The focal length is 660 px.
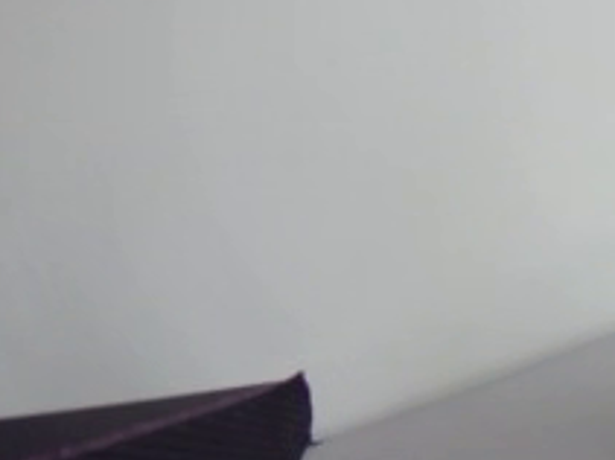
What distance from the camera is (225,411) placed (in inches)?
3.50

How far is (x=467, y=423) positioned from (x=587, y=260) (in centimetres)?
23.8

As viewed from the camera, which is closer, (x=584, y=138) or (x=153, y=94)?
(x=584, y=138)

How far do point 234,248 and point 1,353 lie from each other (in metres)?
0.468

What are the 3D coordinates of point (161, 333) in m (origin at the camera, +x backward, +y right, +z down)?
(-0.882, -0.203, 0.137)

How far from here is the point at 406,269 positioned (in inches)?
30.59

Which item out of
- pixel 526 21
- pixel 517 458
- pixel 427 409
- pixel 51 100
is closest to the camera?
pixel 517 458

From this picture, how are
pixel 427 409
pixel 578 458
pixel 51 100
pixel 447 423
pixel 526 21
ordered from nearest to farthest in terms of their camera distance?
pixel 578 458 < pixel 526 21 < pixel 447 423 < pixel 427 409 < pixel 51 100

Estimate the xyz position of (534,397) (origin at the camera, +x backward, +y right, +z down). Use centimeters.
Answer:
(-67.6, 24.2, 18.6)

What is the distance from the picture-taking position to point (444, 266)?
76.4cm

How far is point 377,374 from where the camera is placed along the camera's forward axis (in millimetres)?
818

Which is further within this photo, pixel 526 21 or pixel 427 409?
pixel 427 409

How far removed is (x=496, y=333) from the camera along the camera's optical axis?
2.520ft

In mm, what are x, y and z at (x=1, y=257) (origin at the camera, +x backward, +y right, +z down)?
(-929, -472, 41)

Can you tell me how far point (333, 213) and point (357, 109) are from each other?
0.126m

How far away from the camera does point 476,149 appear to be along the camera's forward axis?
2.377 ft

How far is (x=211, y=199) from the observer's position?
32.23 inches

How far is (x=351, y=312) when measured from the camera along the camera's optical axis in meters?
0.807

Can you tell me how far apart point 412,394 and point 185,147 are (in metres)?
0.419

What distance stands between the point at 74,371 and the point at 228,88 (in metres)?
0.479

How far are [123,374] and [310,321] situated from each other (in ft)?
0.991

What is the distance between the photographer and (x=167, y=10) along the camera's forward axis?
78.0 centimetres

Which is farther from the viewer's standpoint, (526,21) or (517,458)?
(526,21)
